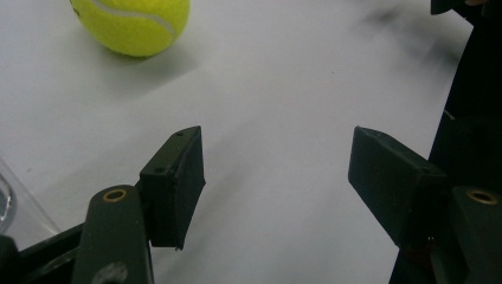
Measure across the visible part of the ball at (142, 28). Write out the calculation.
True size ≈ 5.3 cm
Edges: (87, 28), (184, 28)
Size in the image = 184 − 87 = 97 px
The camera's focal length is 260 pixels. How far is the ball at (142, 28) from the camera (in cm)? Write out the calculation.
Distance from the camera = focal length × true size / size in the image = 260 × 5.3 / 97 = 14.2 cm
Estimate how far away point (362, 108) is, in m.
0.231
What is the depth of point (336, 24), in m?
0.289
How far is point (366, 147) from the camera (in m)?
0.093
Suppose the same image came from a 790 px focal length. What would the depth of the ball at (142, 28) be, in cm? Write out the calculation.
Distance from the camera = focal length × true size / size in the image = 790 × 5.3 / 97 = 43.2 cm
